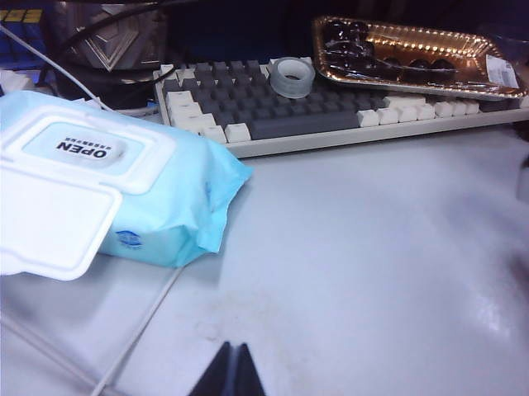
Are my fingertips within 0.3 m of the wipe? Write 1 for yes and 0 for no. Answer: 1
